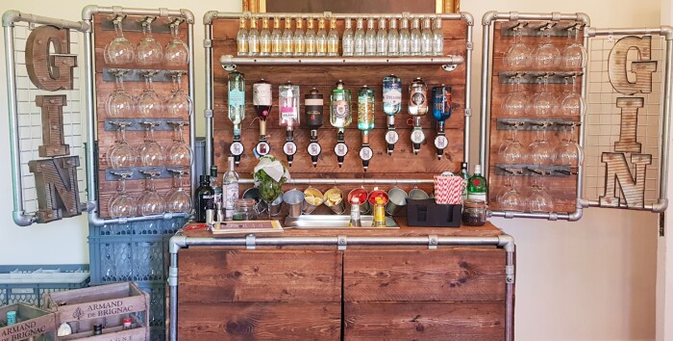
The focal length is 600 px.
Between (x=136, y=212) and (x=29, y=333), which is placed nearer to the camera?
(x=29, y=333)

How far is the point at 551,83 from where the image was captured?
3006 millimetres

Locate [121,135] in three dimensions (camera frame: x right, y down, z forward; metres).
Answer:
(-1.04, -0.17, 2.91)

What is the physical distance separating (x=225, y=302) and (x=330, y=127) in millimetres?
1043

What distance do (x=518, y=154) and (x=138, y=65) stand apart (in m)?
1.91

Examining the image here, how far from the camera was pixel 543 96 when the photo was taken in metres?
2.94

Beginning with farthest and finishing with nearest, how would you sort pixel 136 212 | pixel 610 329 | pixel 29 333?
pixel 610 329, pixel 136 212, pixel 29 333

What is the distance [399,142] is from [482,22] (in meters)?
0.72

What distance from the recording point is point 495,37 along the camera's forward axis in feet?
9.79

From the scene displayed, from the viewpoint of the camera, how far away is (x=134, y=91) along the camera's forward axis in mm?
2943

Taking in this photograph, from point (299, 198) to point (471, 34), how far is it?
3.92 feet

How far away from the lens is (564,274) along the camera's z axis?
3.53 metres

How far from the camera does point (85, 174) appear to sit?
3.29 metres

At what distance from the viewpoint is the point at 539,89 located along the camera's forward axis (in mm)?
3004

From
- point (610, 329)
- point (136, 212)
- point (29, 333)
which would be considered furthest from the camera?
point (610, 329)

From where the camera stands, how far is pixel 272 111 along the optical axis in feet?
10.2

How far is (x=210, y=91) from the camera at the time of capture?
9.88 feet

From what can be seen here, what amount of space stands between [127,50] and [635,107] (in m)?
2.47

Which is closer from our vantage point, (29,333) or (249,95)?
(29,333)

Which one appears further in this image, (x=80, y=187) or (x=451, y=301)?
(x=80, y=187)

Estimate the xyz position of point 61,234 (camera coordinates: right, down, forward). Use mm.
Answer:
(-1569, 364, 3416)

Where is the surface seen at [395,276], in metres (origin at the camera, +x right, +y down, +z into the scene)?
(0.26, 0.46, 2.62)

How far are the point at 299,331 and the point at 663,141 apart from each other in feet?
6.40
